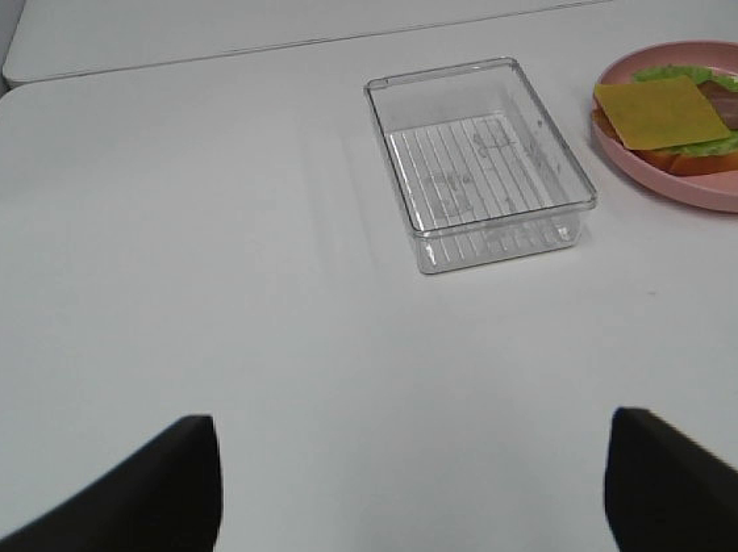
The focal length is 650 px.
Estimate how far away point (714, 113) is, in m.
0.525
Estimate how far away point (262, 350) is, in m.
0.433
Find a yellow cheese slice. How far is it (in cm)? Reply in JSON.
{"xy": [663, 112], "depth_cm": 52.9}
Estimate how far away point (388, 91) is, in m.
0.556
